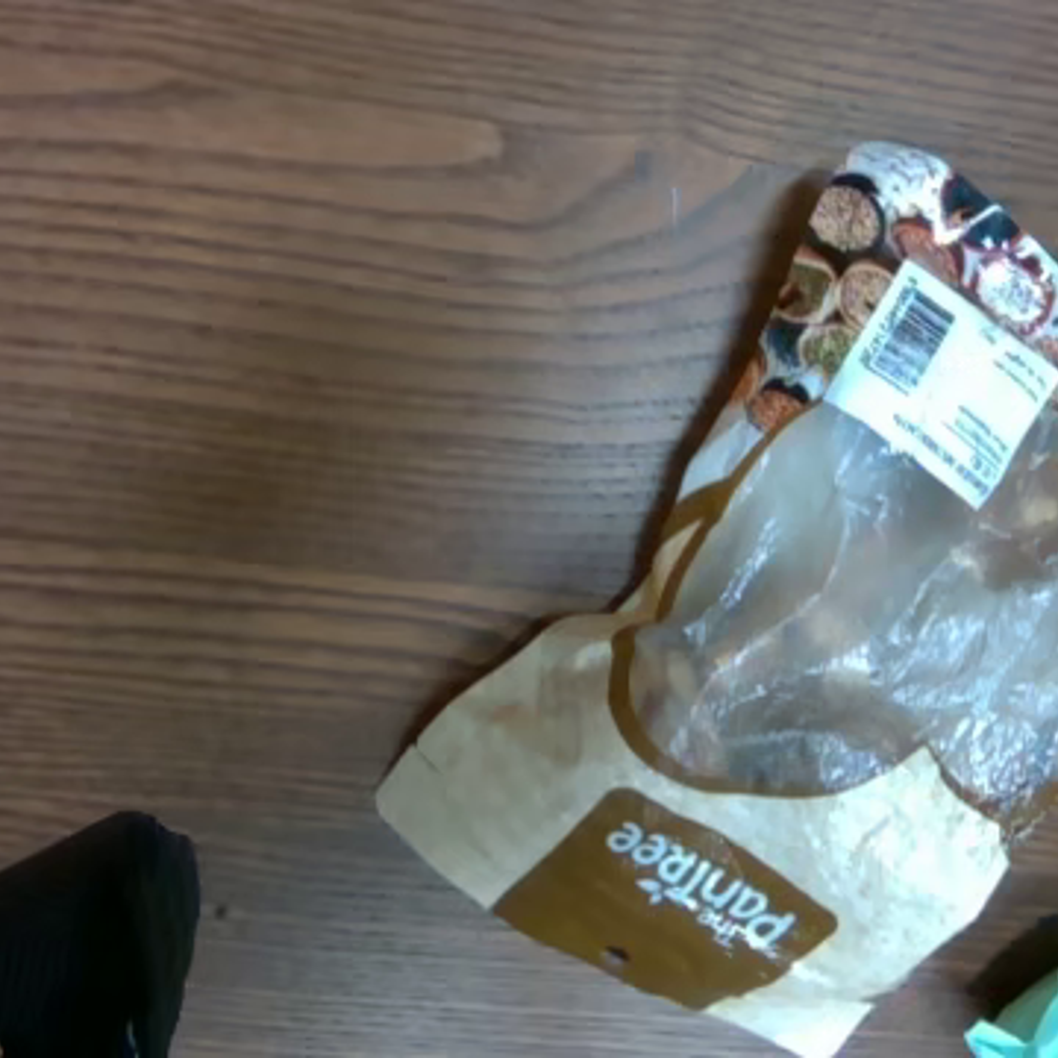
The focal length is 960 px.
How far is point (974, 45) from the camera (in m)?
0.263
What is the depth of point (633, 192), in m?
0.257
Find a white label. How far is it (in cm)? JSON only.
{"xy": [944, 383], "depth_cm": 21.6}
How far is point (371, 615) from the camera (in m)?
0.259
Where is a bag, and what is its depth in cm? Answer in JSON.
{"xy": [730, 789], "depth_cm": 22.1}
